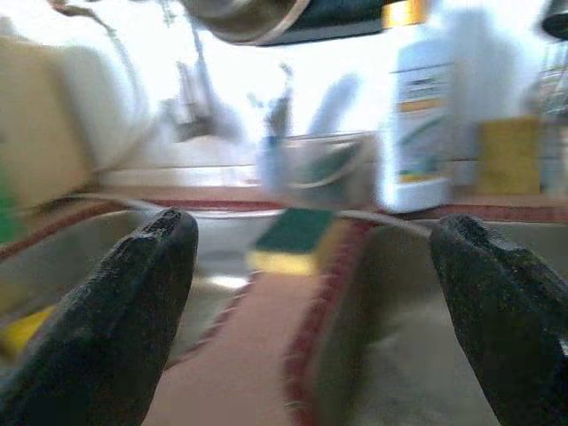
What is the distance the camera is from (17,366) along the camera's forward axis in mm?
51

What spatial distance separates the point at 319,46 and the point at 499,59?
0.214m

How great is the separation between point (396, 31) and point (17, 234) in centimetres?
59.2

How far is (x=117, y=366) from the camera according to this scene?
60 mm

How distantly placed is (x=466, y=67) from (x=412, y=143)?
4.87 inches

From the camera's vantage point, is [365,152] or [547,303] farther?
[365,152]

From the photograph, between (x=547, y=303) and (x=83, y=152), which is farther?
(x=83, y=152)

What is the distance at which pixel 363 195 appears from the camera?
0.440m

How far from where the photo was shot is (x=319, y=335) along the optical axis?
0.268 m

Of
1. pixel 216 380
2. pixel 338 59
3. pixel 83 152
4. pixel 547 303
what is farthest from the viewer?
pixel 83 152

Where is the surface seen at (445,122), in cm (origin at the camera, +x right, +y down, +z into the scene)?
(17.6, -9.3, 38.3)

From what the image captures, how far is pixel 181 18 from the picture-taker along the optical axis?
52.2 centimetres

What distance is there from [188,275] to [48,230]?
58.5 cm

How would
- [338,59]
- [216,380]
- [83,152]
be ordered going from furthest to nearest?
[83,152] > [338,59] > [216,380]

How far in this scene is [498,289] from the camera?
0.069 m

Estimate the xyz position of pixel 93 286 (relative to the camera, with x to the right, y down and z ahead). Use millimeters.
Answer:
(-33, 14, 63)

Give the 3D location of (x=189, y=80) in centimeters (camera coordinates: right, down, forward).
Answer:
(-14.2, -19.6, 54.5)

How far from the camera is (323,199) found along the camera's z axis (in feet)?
1.376

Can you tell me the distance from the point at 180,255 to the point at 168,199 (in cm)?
55.2

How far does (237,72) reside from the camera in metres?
0.531

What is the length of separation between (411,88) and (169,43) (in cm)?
35.4

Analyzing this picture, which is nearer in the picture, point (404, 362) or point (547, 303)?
point (547, 303)

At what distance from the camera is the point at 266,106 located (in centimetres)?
44.7
